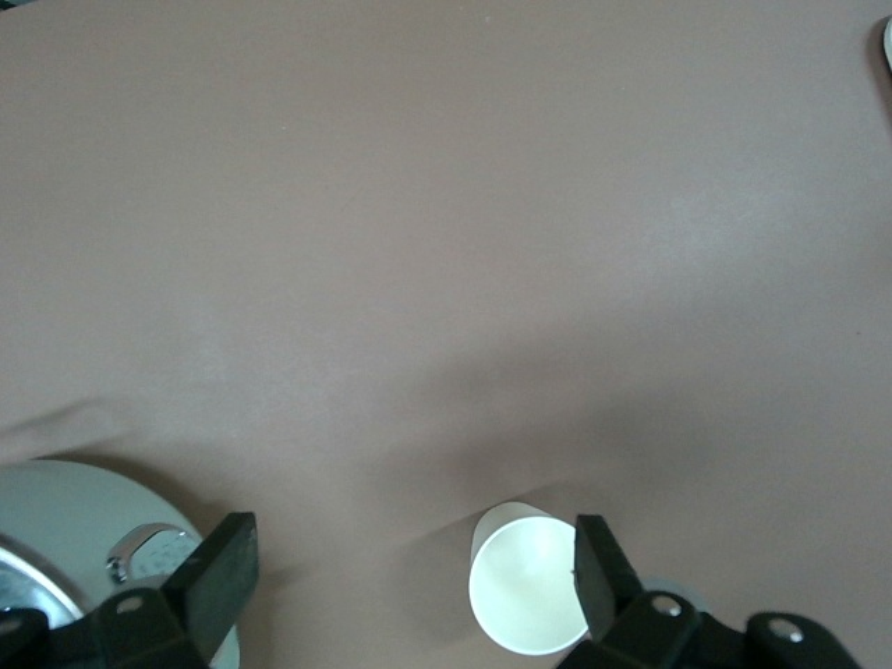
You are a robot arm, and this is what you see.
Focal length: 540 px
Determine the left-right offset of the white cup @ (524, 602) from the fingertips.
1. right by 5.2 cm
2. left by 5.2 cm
1. right by 5.2 cm
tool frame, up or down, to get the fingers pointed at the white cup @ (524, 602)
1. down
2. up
1. down
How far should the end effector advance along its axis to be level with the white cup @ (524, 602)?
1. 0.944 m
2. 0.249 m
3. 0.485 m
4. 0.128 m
4. 0.128 m
